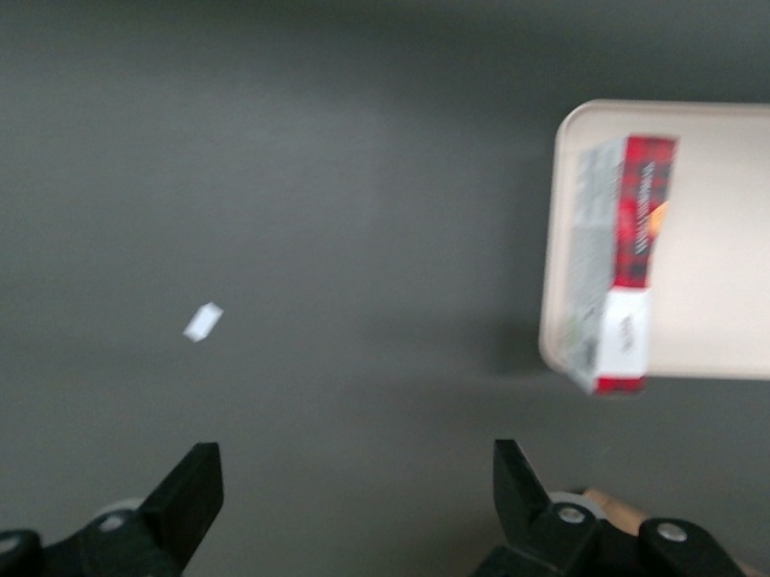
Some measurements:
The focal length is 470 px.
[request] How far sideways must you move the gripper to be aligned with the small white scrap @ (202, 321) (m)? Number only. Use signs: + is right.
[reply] -0.179
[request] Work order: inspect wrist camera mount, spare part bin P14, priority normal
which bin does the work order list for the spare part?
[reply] The work order lists bin P14.
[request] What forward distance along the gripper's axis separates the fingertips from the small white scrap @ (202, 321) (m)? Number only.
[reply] 0.321
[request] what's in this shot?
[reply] A dark grey surface with a small white piece on it and a pale tray on the right holding a red, white and grey box, with black gripper parts along the bottom edge.
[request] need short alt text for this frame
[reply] Gripper view of a tray and packaged box
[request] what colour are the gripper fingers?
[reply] black
